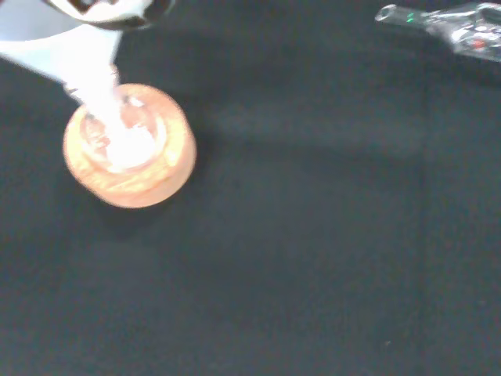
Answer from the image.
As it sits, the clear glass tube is 4.1 inches tall.
